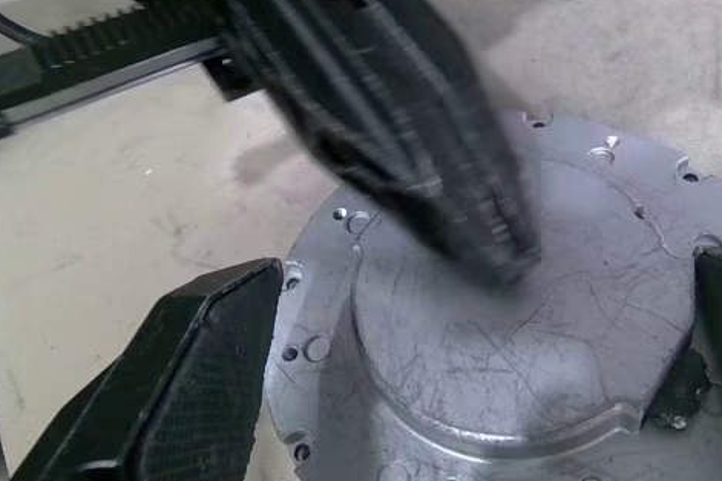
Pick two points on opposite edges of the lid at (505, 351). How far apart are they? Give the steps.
Real size ≈ 7.2 cm
Edge pixels: (275, 333), (716, 369)
Size in pixels = √((716 − 275)² + (369 − 333)²) = 442 px
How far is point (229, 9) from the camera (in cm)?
10.6
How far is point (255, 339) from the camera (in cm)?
9.5
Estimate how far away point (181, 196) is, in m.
0.178
